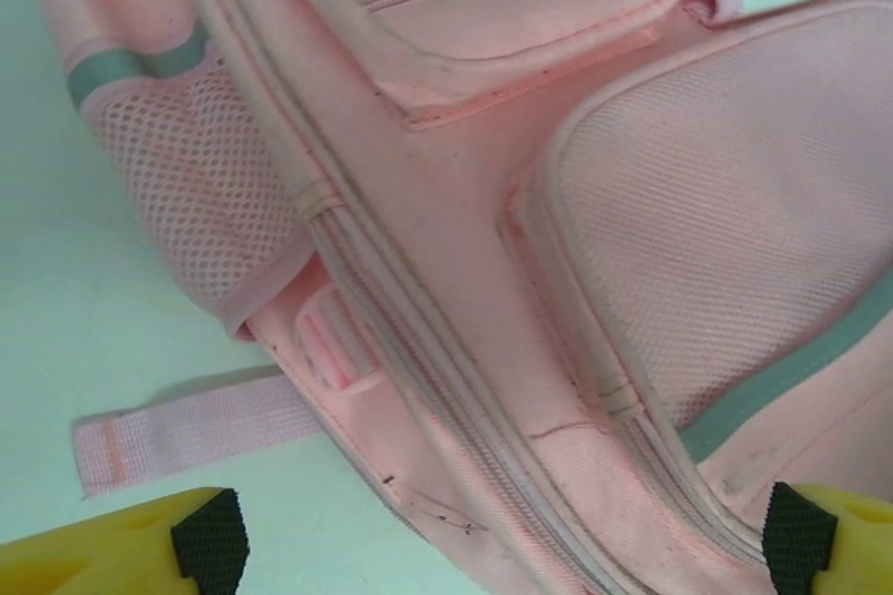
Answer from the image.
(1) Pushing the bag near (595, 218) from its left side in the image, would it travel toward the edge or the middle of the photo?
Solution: the edge
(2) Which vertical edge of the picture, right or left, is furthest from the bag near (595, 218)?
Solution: left
